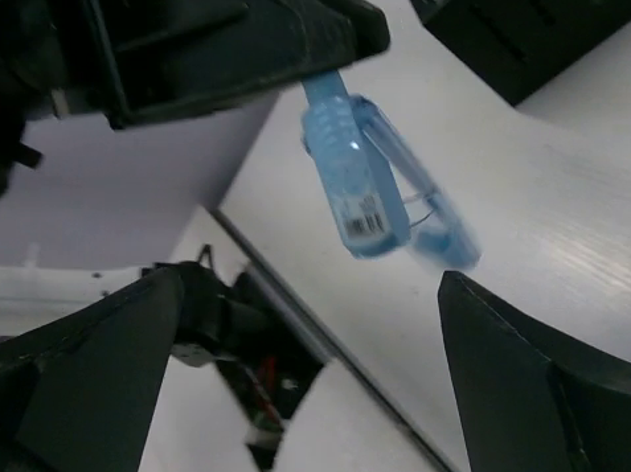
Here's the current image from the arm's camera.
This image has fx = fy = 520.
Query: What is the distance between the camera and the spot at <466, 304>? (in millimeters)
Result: 119 millimeters
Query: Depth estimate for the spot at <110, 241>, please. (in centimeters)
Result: 76.0 centimeters
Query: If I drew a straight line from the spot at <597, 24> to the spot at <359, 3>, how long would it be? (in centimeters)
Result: 31.3 centimeters
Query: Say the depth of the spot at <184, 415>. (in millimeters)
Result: 660 millimeters
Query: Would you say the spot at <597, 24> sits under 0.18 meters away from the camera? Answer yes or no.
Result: No
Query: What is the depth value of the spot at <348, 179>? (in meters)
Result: 0.150 meters
